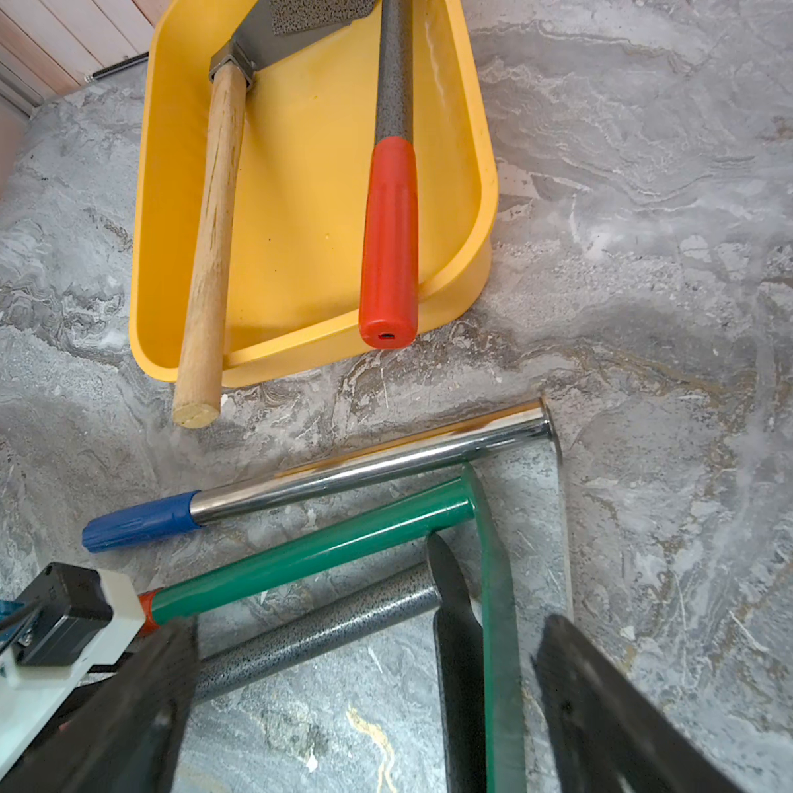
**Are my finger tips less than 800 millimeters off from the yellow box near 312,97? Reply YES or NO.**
YES

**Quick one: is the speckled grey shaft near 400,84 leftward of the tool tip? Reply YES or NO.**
NO

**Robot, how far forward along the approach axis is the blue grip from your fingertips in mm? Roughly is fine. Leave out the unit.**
181

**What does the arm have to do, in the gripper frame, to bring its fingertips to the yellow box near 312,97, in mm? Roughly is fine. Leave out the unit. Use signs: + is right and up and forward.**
-52, 128, 385

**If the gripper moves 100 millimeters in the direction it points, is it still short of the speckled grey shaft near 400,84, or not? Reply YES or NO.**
YES

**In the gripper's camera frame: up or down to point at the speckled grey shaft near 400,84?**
up

